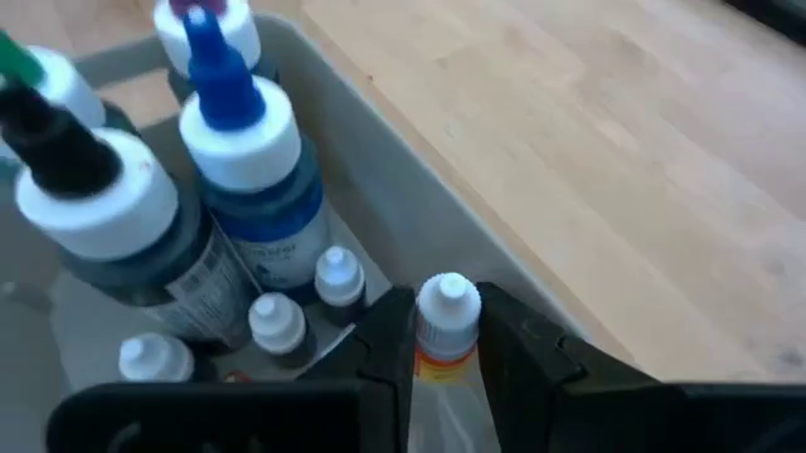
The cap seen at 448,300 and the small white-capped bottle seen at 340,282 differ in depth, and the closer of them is the cap.
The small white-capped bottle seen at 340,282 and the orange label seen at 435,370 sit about 2 in from each other.
